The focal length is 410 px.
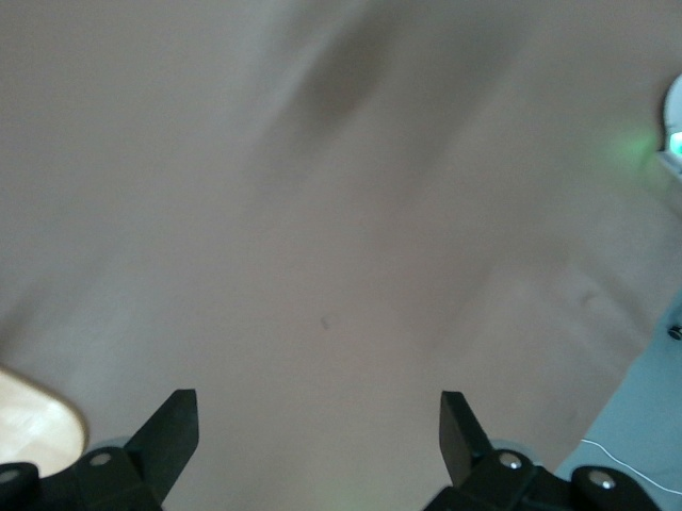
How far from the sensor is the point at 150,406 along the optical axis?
0.572 m

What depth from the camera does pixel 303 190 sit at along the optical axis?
587 mm

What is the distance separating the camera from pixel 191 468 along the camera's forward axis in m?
0.593

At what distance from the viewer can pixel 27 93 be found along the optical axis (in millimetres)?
507

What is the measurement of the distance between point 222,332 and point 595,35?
743mm

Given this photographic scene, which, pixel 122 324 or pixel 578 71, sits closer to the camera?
pixel 122 324

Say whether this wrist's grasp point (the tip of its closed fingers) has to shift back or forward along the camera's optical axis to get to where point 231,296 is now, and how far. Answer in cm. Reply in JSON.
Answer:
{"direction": "forward", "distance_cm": 41.6}

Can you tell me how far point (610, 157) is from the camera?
2.247 feet

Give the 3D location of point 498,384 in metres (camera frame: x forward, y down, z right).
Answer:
(0.683, 0.208, 0.256)

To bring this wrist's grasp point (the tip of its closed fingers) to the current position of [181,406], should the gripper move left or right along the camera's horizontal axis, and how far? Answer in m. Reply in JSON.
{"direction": "left", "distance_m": 0.044}

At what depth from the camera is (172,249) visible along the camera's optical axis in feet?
1.832

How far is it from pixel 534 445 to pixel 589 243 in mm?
361

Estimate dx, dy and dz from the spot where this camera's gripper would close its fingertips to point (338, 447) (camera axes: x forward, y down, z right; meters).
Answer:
(0.472, 0.228, 0.001)

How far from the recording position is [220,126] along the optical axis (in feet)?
1.825

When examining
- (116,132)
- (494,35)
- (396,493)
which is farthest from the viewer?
(396,493)

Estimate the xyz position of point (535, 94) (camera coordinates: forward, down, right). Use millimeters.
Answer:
(646, -262, 301)

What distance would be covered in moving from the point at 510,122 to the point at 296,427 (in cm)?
57.3

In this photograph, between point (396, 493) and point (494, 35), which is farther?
point (396, 493)

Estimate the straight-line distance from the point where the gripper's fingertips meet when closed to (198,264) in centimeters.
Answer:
44.9

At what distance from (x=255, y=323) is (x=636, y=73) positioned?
73.8cm

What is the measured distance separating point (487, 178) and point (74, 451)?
0.708 metres

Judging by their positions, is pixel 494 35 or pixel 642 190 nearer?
pixel 494 35

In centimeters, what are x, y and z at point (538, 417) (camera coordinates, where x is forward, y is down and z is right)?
(70.7, 27.2, 33.5)

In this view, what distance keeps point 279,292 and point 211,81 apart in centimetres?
30.1

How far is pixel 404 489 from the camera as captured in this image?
2.189ft

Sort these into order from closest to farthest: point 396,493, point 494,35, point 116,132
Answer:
point 116,132
point 494,35
point 396,493

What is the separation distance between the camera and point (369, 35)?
1.919 feet
